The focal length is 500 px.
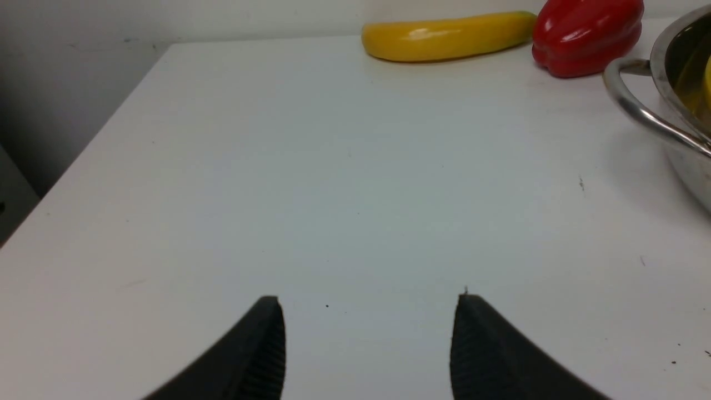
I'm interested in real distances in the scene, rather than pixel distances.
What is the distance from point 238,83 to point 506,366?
1.494 feet

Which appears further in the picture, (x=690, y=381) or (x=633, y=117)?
(x=633, y=117)

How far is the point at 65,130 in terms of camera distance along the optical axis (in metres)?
0.69

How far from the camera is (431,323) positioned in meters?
0.27

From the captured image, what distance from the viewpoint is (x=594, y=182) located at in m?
0.34

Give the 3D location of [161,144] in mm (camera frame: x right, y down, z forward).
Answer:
(-164, -51, 420)

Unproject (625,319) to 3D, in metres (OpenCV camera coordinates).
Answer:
(0.139, 0.059, 0.262)

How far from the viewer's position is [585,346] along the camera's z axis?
0.828 ft

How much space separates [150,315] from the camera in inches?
11.36

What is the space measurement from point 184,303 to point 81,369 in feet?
0.20

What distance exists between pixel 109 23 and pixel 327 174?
37.9cm

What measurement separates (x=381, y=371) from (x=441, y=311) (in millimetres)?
48

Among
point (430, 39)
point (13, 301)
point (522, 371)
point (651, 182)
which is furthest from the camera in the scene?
point (430, 39)

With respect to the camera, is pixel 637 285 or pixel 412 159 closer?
pixel 637 285

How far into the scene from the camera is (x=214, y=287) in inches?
11.82

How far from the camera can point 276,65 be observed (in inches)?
20.17

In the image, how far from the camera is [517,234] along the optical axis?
1.022 ft

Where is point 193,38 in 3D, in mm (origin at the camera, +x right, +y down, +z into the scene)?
(-189, -193, 578)

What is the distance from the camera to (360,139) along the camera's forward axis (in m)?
0.40

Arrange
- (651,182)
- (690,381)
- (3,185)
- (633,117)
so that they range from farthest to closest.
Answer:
(3,185), (651,182), (633,117), (690,381)

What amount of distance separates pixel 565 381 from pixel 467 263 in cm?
22.2

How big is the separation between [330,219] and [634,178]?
208mm

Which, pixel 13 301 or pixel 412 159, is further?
pixel 412 159
